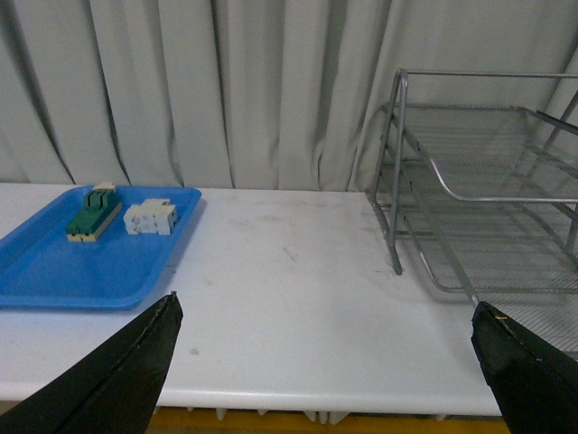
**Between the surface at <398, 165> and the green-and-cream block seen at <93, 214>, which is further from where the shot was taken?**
the green-and-cream block seen at <93, 214>

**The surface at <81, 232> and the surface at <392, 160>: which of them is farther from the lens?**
the surface at <392, 160>

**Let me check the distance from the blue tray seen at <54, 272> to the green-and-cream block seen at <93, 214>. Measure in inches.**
4.9 inches

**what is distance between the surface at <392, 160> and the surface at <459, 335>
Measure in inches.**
14.6 inches

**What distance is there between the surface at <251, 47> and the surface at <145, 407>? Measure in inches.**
24.7 inches

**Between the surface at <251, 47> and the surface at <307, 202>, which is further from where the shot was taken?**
the surface at <307, 202>

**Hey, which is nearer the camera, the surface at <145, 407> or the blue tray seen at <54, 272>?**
the surface at <145, 407>

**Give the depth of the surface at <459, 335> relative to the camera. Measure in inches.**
17.1 inches

